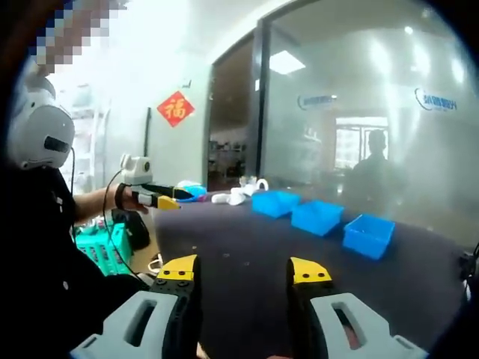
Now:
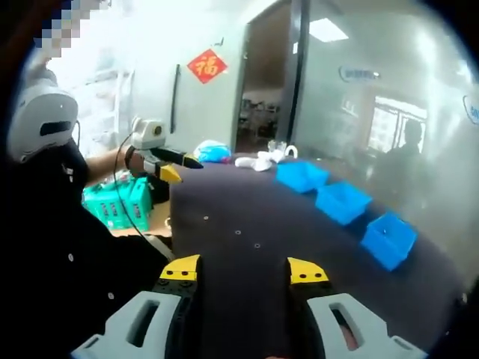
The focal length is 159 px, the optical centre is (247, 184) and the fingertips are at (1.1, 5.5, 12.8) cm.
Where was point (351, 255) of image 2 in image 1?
[336, 257]
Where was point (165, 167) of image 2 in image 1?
[162, 197]
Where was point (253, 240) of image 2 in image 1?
[242, 260]
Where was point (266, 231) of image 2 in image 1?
[253, 251]
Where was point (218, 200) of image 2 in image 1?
[203, 231]
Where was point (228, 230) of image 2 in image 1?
[217, 254]
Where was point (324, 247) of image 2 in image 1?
[308, 255]
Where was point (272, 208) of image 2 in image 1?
[253, 232]
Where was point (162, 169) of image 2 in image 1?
[159, 199]
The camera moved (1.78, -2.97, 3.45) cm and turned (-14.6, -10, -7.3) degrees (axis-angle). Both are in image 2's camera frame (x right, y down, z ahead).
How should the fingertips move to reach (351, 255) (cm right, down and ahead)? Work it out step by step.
Match in image 1: (336, 257)
Lens distortion: noticeable, but triangulation still works here
Without the rotation = (336, 257) rotated by (14.6, 10, 7.3) degrees = (358, 230)
Parallax in y = 230 − 255 = -25 px
Pixels from centre = 230 − 184 = 46 px
Depth = (focal length × move down − pixels from centre × move ahead) / parallax = (159 × (-2.97) − 46 × 3.45) / (-25) = (-472.23 − 158.7) / (-25) = -630.93 / (-25) = 25.2 cm
Right of the camera ≈ 21.4 cm
Down from the camera ≈ 14.6 cm
From the fingertips = (right, down, depth) − fingertips = (21.4, 14.6, 25.2) − (1.1, 5.5, 12.8) = (20.3, 9.1, 12.4) cm
Would closing now pinch that exact spot? no
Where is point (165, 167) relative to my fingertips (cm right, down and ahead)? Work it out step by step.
Match in image 1: (162, 197)
Lens distortion: too large to triangulate
Depth ≈ 27.2 cm
Right of the camera ≈ -15.5 cm
Down from the camera ≈ -3.2 cm
From the fingertips = (right, down, depth) − fingertips = (-15.5, -3.2, 27.2) − (1.1, 5.5, 12.8) = (-16.6, -8.7, 14.4) cm
Would closing now pinch that exact spot? no
